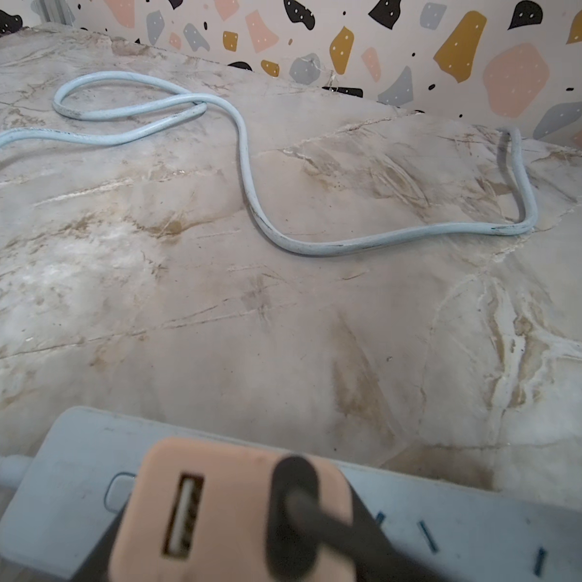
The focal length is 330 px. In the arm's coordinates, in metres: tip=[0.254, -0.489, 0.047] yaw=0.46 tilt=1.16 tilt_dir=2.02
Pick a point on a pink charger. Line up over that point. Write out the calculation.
Pink charger: pixel (218, 482)
Spot straight below the gripper: (245, 487)
Gap right in the image ≈ -0.007 m
Gap up in the image ≈ -0.007 m
Image right, in the arm's axes = (cos(yaw), sin(yaw)) = (cos(0.46), sin(0.46)) = (0.896, 0.444)
Image up, in the arm's axes = (-sin(yaw), cos(yaw)) = (-0.444, 0.896)
Move = gap right · image right + gap up · image up = -0.007 · (0.896, 0.444) + (-0.007) · (-0.444, 0.896) = (-0.003, -0.009) m
New position = tip + move = (0.254, -0.489) + (-0.003, -0.009) = (0.251, -0.498) m
Distance to move = √((-0.003)² + (-0.009)²) = 0.009 m
Lined up before moving (within 0.02 m)? 0.009 < 0.02, so yes
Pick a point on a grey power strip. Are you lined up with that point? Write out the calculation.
Grey power strip: pixel (78, 454)
Spot straight below the gripper: (245, 487)
Gap right in the image ≈ -0.055 m
Gap up in the image ≈ 0.011 m
Image right, in the arm's axes = (cos(yaw), sin(yaw)) = (cos(0.46), sin(0.46)) = (0.896, 0.444)
Image up, in the arm's axes = (-sin(yaw), cos(yaw)) = (-0.444, 0.896)
Move = gap right · image right + gap up · image up = -0.055 · (0.896, 0.444) + 0.011 · (-0.444, 0.896) = (-0.054, -0.015) m
New position = tip + move = (0.254, -0.489) + (-0.054, -0.015) = (0.200, -0.504) m
Distance to move = √((-0.054)² + (-0.015)²) = 0.056 m
Lined up (within 0.02 m)? 0.056 ≥ 0.02, so no
